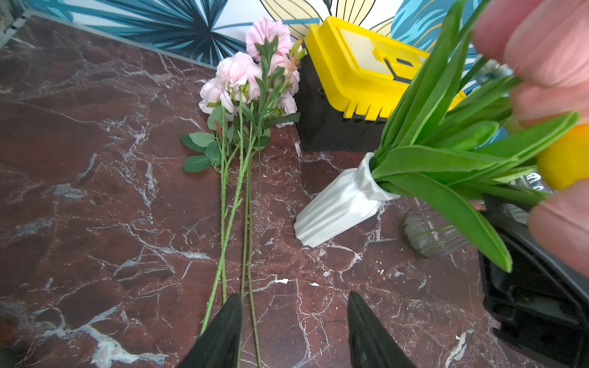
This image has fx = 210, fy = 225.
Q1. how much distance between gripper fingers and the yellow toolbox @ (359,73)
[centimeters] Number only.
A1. 30.8

